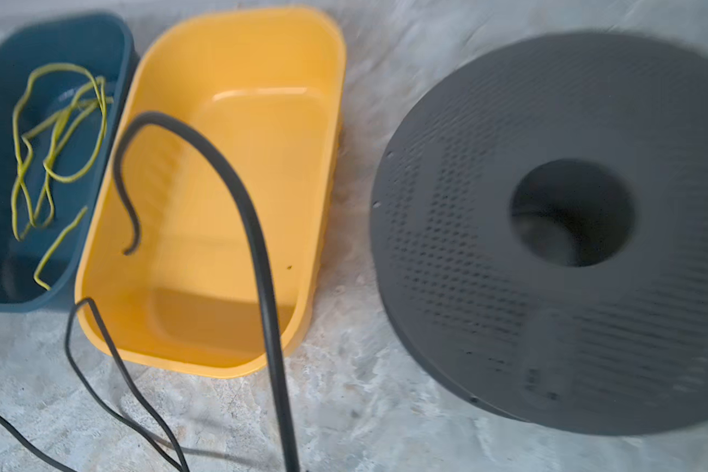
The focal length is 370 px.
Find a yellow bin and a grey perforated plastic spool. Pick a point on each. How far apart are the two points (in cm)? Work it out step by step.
Yellow bin: pixel (245, 72), depth ~ 31.6 cm
Grey perforated plastic spool: pixel (681, 195), depth ~ 17.3 cm
Gap across the image ~ 26.4 cm
Depth gap = 31.6 - 17.3 = 14.3 cm
Total distance = sqrt(gap across the image**2 + depth gap**2) = sqrt(26.4**2 + 14.3**2) = 30.0 cm
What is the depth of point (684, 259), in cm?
16.7
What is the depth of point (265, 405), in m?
0.267
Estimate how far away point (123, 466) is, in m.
0.283
